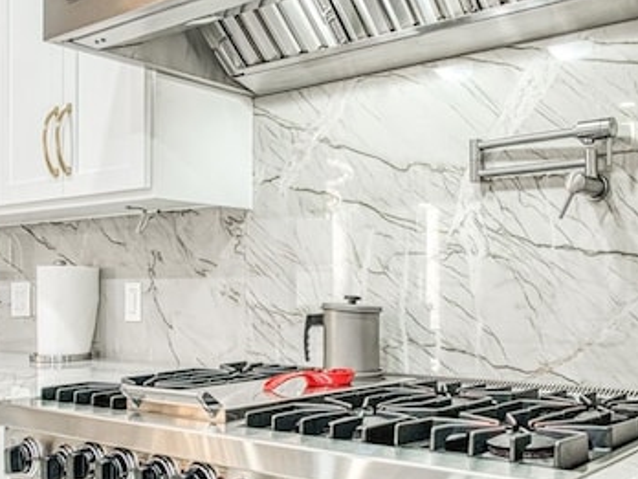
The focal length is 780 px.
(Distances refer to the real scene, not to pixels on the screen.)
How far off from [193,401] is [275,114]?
1061 millimetres

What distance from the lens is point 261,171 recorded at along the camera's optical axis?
2281 mm

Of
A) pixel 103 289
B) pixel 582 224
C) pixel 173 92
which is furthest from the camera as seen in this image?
pixel 103 289

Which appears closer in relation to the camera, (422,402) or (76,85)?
(422,402)

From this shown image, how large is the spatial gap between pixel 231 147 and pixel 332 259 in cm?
46

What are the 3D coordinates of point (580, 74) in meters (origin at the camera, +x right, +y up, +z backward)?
(0.56, 0.36, -1.65)

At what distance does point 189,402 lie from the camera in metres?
1.43

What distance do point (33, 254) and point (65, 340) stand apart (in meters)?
0.57

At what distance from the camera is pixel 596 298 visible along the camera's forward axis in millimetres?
1589

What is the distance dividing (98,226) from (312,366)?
112cm

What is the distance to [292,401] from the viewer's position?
1456 millimetres

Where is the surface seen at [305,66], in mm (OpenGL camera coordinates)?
(-30, 439, -2040)

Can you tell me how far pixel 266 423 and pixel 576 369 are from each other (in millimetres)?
700

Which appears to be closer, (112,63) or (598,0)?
(598,0)

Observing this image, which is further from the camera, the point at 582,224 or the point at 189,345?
the point at 189,345

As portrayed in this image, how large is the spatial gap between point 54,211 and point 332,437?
164 centimetres

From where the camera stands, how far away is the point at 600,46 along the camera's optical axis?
5.32ft

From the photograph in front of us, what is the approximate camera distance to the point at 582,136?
1566mm

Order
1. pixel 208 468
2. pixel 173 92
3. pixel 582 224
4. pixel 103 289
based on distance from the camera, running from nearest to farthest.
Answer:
pixel 208 468
pixel 582 224
pixel 173 92
pixel 103 289

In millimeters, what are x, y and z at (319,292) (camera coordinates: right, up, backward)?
(5, -144, -2107)

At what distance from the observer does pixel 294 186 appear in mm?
2189

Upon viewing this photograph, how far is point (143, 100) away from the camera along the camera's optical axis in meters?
2.13

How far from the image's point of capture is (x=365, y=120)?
6.64ft
